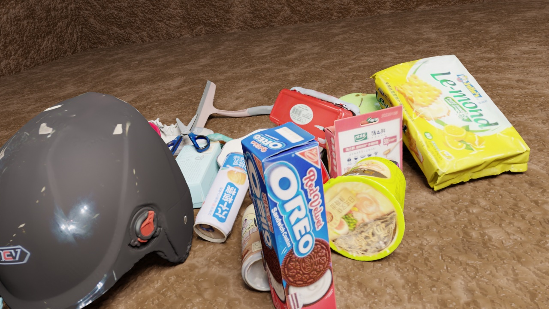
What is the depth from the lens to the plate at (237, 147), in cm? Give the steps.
Edges: (216, 157), (328, 174)
Physical span across the line of sight ≈ 21.2 cm
Span in the image = √((328 − 216)² + (174 − 157)²) = 113 px
Focal length ≈ 390 px
Distance = focal length × physical span ÷ span in the image = 390 × 21.2 ÷ 113 = 73.2 cm
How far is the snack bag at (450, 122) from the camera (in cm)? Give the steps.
Edges: (371, 76), (526, 169)
Physical span across the line of sight ≈ 29.4 cm
Span in the image = √((526 − 371)² + (169 − 76)²) = 181 px
Distance = focal length × physical span ÷ span in the image = 390 × 29.4 ÷ 181 = 63.3 cm
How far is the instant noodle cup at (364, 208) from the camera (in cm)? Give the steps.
Edges: (365, 158), (365, 261)
Physical span across the line of sight ≈ 13.6 cm
Span in the image = 261 − 158 = 103 px
Distance = focal length × physical span ÷ span in the image = 390 × 13.6 ÷ 103 = 51.5 cm
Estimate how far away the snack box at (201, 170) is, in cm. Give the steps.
Edges: (193, 145), (193, 208)
Physical span across the line of sight ≈ 11.4 cm
Span in the image = 208 − 145 = 63 px
Distance = focal length × physical span ÷ span in the image = 390 × 11.4 ÷ 63 = 70.6 cm
